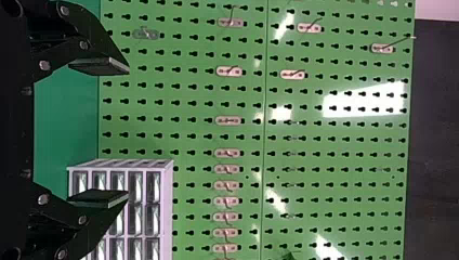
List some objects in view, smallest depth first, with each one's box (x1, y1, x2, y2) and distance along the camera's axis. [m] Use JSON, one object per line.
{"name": "gray pegboard hook", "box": [132, 26, 160, 40], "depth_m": 0.668}
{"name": "green pegboard", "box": [100, 0, 415, 260], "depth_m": 0.725}

